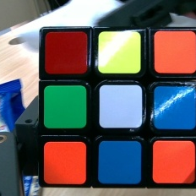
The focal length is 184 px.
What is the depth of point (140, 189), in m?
0.149
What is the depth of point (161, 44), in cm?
6.9
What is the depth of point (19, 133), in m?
0.075
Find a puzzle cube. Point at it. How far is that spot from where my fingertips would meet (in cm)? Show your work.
Where the fingertips would meet: at (106, 104), depth ≈ 11.2 cm
Puzzle cube: at (120, 108), depth ≈ 7.0 cm
Forward = object depth − fingertip depth = 7.0 − 11.2 = -4.2 cm
Right of the fingertips ≈ 0.2 cm
Down from the fingertips ≈ 0.1 cm
Distance = √(forward² + right² + down²) = √((-4.2)² + 0.2² + 0.1²) = 4.2 cm
